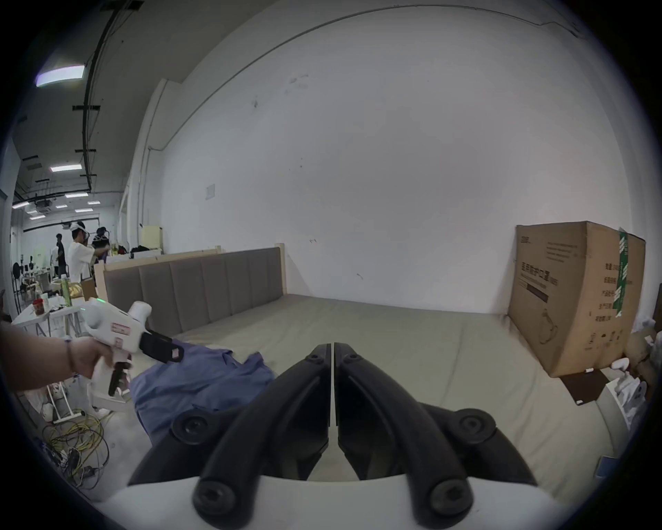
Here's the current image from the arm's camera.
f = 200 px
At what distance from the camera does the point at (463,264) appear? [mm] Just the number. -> 906
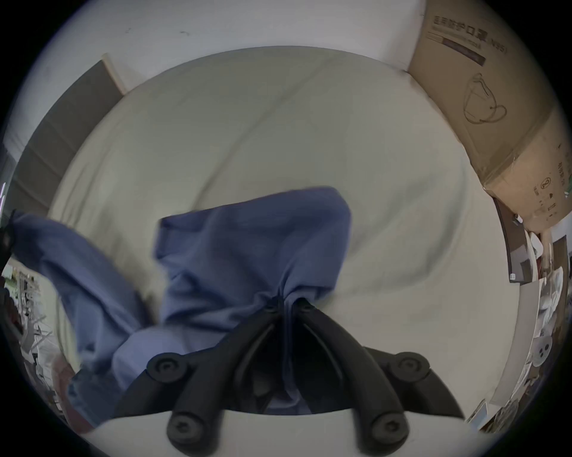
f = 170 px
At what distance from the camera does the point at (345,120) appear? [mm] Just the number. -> 174
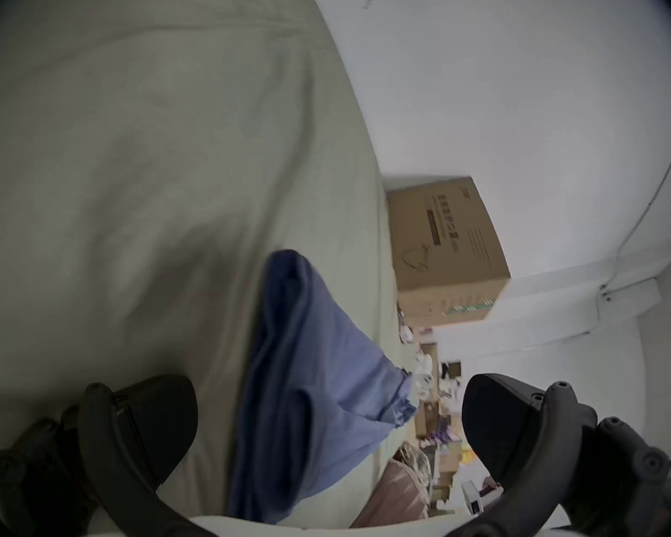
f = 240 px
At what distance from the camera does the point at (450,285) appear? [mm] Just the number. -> 858
